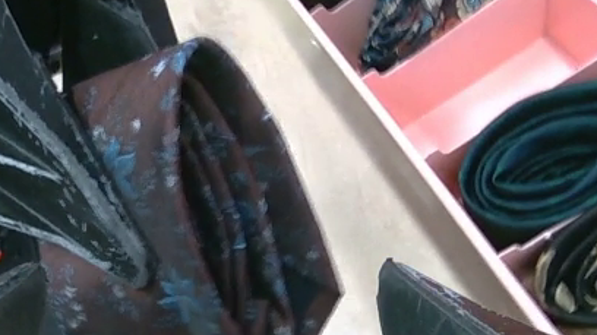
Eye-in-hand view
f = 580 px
- remaining stroke from fingertips to the pink tray @ (588, 18) (centimetres): 18.0
- left/right shift for the pink tray @ (588, 18) (centimetres; count right as positive): +19.4
